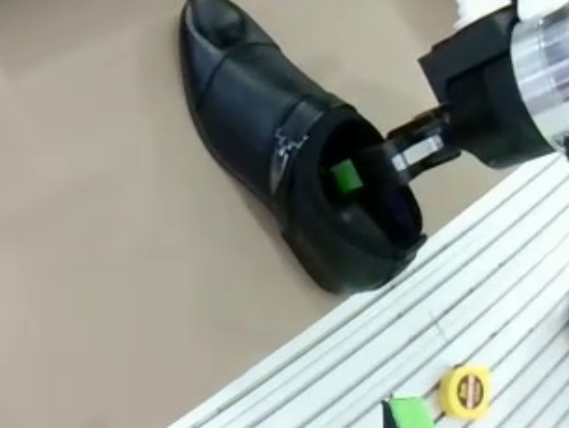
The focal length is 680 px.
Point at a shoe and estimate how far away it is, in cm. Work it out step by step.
Pixel: (270, 127)
Edge pixels: (239, 180), (339, 99)
Size in pixels = sqrt((339 - 239)^2 + (180 - 99)^2) = 129 px
Real size ≈ 9.7 cm
Distance = focal length * real size / size in pixels = 680 * 9.7 / 129 = 51.1 cm
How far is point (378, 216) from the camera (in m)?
0.47
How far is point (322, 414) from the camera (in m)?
0.66
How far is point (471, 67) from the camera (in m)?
0.37
